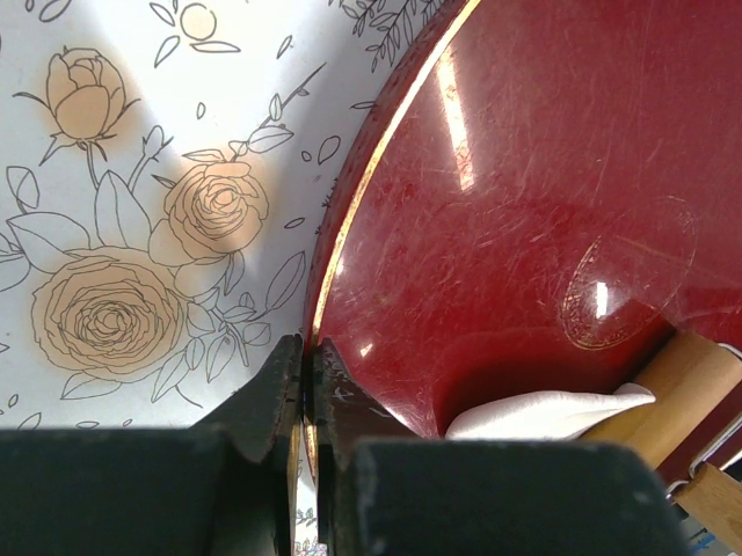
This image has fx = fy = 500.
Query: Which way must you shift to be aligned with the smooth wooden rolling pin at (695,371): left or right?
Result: right
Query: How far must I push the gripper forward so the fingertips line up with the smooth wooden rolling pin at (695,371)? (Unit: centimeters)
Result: 2.4 cm
